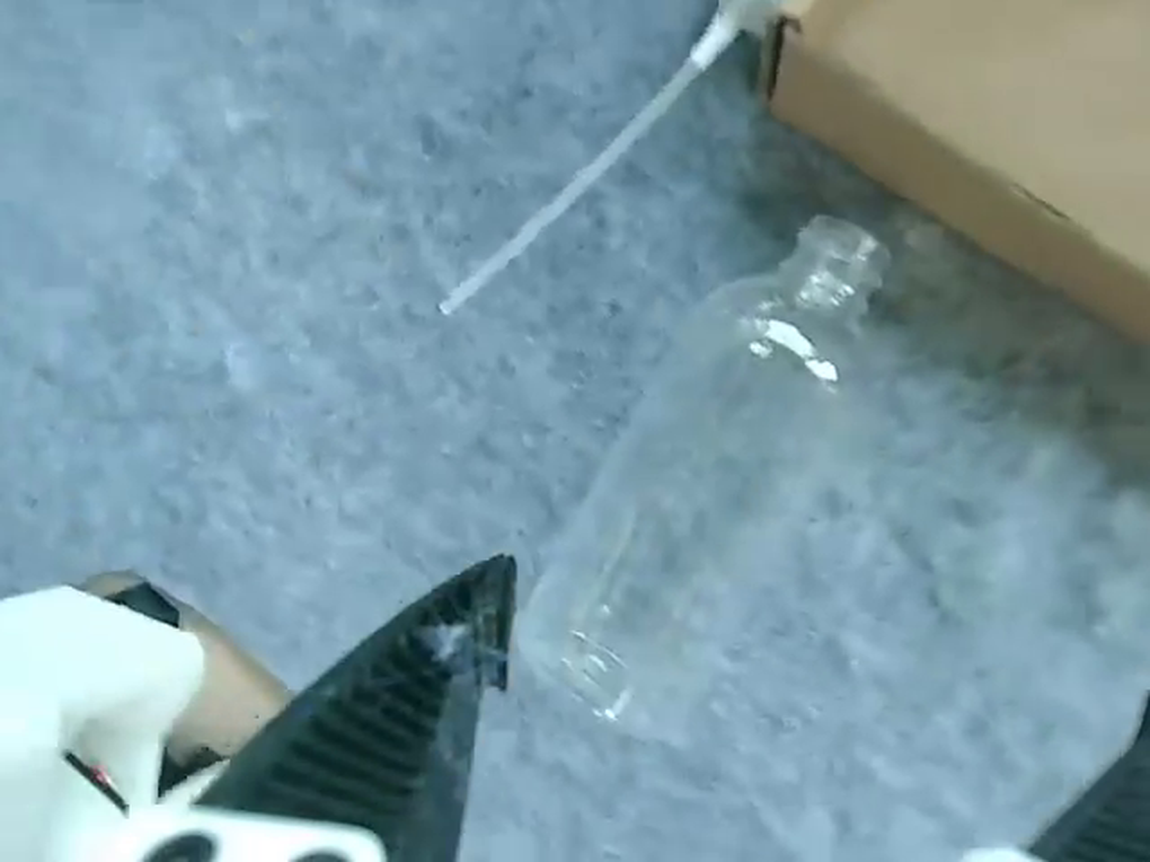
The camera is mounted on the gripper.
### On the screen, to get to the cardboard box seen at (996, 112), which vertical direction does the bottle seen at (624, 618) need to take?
up

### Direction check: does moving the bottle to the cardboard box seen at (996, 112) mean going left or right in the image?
right

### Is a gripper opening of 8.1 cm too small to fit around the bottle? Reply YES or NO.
NO

